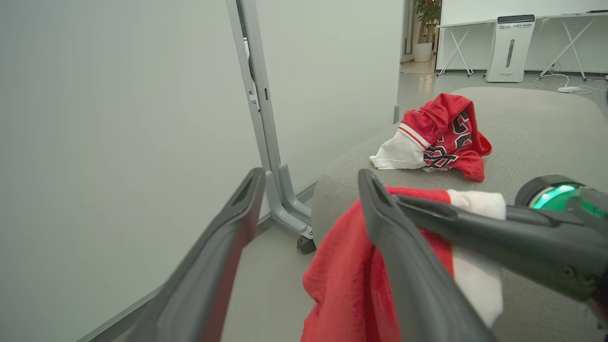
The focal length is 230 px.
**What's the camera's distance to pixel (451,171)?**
Depth: 43.1 centimeters.

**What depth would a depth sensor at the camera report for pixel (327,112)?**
It's about 94.8 centimeters away.

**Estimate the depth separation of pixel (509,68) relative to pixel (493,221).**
Depth difference is 256.8 centimeters.

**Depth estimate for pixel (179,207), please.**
Maybe 59.8 centimeters.

